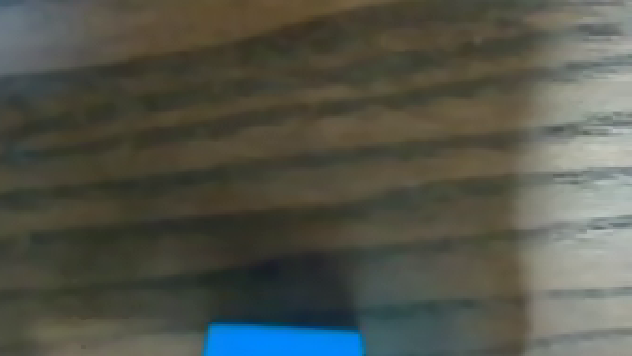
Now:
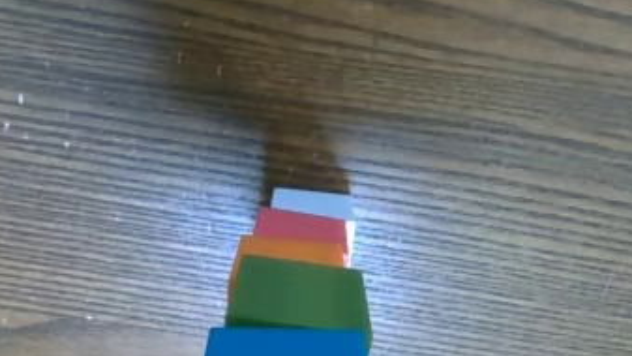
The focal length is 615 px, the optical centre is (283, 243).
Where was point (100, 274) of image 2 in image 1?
out of view
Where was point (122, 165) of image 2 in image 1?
out of view
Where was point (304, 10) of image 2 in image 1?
out of view
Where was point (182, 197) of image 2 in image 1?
out of view
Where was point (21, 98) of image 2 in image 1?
out of view
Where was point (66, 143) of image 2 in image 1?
out of view
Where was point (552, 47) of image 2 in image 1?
out of view
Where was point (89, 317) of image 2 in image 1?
out of view
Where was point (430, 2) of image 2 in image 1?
out of view
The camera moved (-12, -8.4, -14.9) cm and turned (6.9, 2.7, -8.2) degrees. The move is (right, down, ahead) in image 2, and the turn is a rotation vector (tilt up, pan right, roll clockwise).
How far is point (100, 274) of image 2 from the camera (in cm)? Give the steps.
Same point in image 1: out of view, so can't triangulate
Depth ≈ 22.1 cm
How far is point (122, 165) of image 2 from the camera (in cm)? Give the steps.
Same point in image 1: out of view, so can't triangulate
Depth ≈ 20.5 cm
